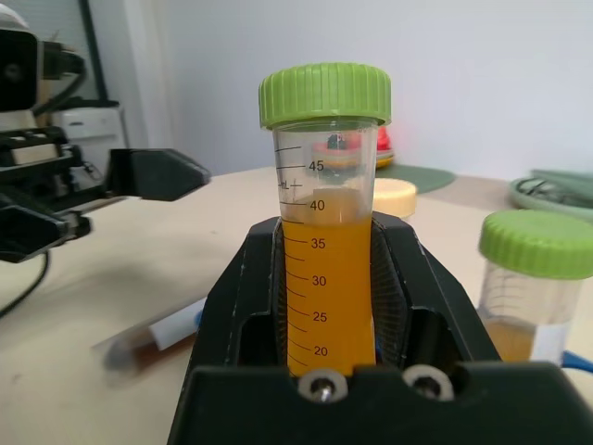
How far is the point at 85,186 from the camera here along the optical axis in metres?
0.206

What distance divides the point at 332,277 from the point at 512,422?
48 millimetres

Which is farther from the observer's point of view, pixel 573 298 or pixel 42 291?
pixel 42 291

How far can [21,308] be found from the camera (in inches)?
11.83

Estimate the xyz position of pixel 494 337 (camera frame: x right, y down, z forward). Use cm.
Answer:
(7.0, 4.1, 12.7)

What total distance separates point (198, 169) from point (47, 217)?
0.075 m

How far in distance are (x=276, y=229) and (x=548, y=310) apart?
8.9 centimetres

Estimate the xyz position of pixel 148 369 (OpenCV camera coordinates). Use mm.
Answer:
(-92, 93, 228)

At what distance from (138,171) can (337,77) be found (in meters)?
0.157

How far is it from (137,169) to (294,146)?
0.145 metres

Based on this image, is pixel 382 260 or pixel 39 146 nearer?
pixel 382 260

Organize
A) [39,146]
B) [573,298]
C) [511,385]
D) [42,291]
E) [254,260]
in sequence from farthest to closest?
[42,291] > [39,146] > [573,298] > [254,260] > [511,385]

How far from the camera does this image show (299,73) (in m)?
0.075

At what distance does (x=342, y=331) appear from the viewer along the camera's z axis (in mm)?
95

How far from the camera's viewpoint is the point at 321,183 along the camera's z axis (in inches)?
3.26

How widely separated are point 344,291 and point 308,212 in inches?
0.89

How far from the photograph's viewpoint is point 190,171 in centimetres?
18.5

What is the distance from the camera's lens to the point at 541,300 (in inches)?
4.41

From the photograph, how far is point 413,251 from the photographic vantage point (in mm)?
79

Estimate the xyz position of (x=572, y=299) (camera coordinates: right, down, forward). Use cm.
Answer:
(8.4, 2.3, 11.0)

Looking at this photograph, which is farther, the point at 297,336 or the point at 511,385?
the point at 297,336

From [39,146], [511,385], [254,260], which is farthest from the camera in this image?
[39,146]

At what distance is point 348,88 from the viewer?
7.5 centimetres
